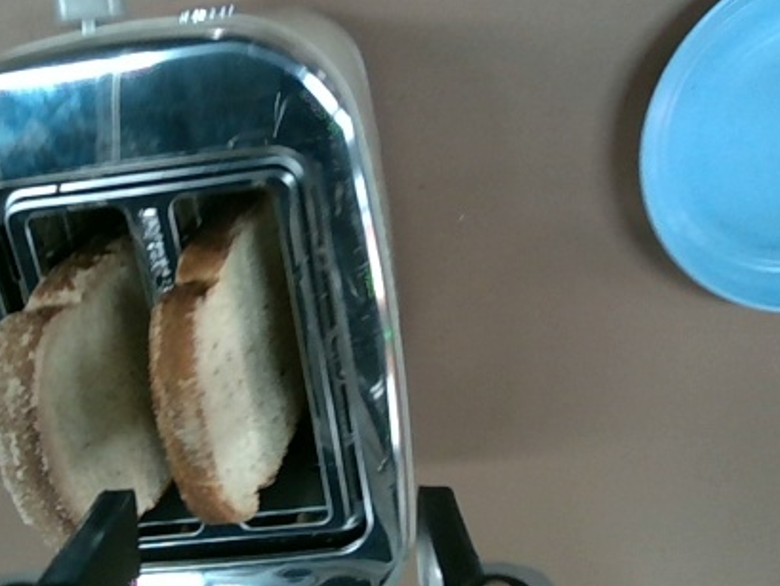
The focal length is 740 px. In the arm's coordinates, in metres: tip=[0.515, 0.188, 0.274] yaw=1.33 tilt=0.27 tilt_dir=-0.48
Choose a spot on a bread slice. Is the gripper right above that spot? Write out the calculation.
Bread slice: at (227, 382)
Going straight down, the gripper lands at: (313, 315)
Gap right in the picture ≈ -0.027 m
Gap up in the picture ≈ -0.012 m
Picture right, in the arm's axes = (cos(yaw), sin(yaw)) = (cos(1.33), sin(1.33)) = (0.238, 0.971)
Picture up, in the arm's axes = (-sin(yaw), cos(yaw)) = (-0.971, 0.238)
Move = gap right * picture right + gap up * picture up = -0.027 * (0.238, 0.971) + (-0.012) * (-0.971, 0.238) = (0.005, -0.029) m
Target = tip + move = (0.515, 0.188) + (0.005, -0.029) = (0.520, 0.159) m
Length of the move = sqrt(0.005^2 + (-0.029)^2) = 0.029 m
Lined up (within 0.02 m)? 0.029 >= 0.02, so no
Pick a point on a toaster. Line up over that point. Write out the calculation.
Toaster: at (109, 128)
Going straight down, the gripper lands at: (313, 315)
Gap right in the picture ≈ -0.065 m
Gap up in the picture ≈ 0.068 m
Picture right, in the arm's axes = (cos(yaw), sin(yaw)) = (cos(1.33), sin(1.33)) = (0.238, 0.971)
Picture up, in the arm's axes = (-sin(yaw), cos(yaw)) = (-0.971, 0.238)
Move = gap right * picture right + gap up * picture up = -0.065 * (0.238, 0.971) + 0.068 * (-0.971, 0.238) = (-0.081, -0.047) m
Target = tip + move = (0.515, 0.188) + (-0.081, -0.047) = (0.434, 0.141) m
Length of the move = sqrt((-0.081)^2 + (-0.047)^2) = 0.094 m
Lined up already (within 0.02 m)? 0.094 >= 0.02, so no
